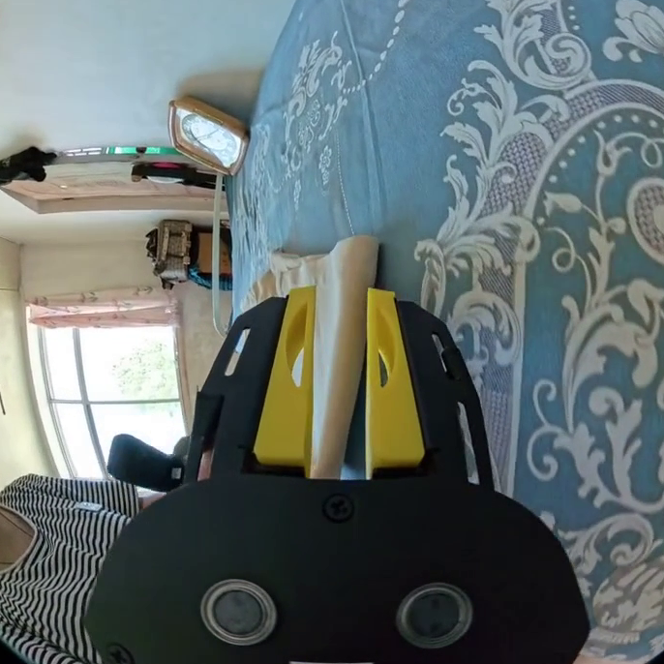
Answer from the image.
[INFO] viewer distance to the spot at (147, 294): 2540 millimetres.
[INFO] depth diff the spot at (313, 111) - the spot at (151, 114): -378 millimetres.
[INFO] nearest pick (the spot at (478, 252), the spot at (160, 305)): The spot at (478, 252).
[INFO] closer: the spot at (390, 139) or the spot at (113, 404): The spot at (390, 139).
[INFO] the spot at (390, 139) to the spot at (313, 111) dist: 222 millimetres.
